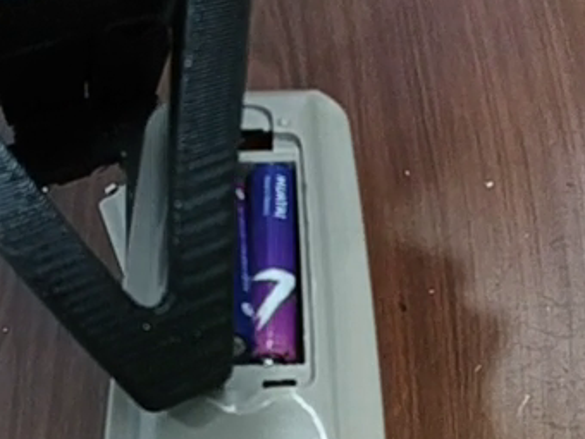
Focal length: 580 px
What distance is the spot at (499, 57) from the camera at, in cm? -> 28.9 cm
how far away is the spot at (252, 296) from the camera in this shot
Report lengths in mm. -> 101 mm
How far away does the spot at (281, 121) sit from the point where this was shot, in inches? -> 5.0 in
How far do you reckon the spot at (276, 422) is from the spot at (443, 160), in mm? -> 218 mm
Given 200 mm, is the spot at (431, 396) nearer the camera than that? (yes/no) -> No
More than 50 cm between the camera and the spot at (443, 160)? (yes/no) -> No
